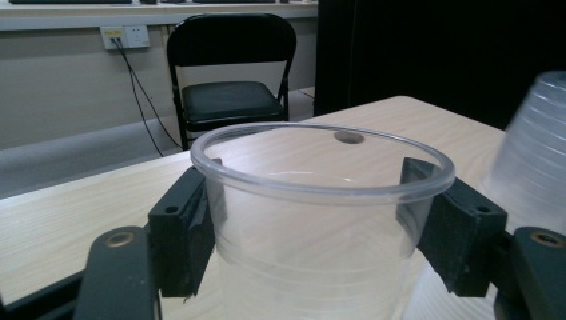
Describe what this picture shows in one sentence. A dark two-fingered gripper is around a clear plastic container at a light wooden table, with more clear plastic containers to the right and a black chair by the wall behind.
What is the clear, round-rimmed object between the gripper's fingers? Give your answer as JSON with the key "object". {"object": "plastic cup"}
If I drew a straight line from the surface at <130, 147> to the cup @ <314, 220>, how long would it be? I get 154.9 centimetres.
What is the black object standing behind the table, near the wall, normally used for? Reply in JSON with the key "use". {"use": "sitting on"}
